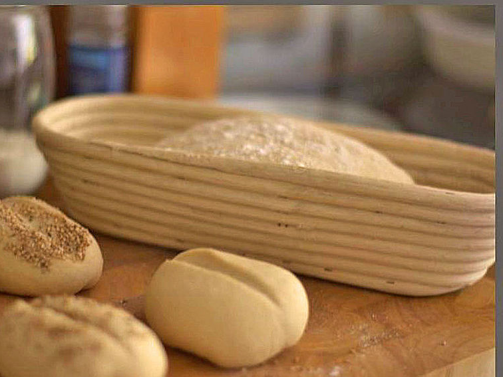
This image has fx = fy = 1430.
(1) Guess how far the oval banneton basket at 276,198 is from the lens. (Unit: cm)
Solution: 93.1 cm
